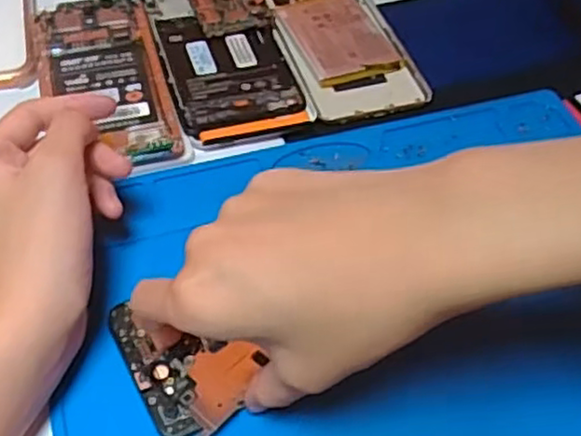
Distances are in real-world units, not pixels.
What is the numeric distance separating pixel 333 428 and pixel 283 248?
0.11 meters

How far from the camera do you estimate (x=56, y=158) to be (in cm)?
28.3

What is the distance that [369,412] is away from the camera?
1.003 ft

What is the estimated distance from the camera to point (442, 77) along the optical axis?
0.43m

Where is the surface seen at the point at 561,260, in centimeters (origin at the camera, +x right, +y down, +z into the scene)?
(7.5, 1.2, 19.7)

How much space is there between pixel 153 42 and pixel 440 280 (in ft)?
0.94

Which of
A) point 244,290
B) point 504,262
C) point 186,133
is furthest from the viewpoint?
point 186,133

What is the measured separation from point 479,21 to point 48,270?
1.107 ft

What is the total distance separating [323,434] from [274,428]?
0.068ft

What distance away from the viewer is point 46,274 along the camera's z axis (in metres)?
0.27

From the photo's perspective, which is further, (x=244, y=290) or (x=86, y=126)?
(x=86, y=126)

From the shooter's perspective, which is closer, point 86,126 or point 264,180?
point 264,180

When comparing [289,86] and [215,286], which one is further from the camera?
[289,86]

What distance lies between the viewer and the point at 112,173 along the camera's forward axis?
31.7cm

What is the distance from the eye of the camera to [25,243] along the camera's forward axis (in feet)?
0.89

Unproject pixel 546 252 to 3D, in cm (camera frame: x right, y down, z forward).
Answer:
(7.1, 1.0, 19.7)

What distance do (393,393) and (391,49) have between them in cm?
23.2

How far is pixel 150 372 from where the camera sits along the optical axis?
0.30 metres

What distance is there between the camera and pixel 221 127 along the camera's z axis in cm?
39.1

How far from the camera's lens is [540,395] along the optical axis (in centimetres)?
31.9

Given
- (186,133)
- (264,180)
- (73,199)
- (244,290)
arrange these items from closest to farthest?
1. (244,290)
2. (264,180)
3. (73,199)
4. (186,133)

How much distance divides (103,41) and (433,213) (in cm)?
28.7

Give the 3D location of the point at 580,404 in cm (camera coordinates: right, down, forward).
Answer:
(13.0, 8.3, 31.7)
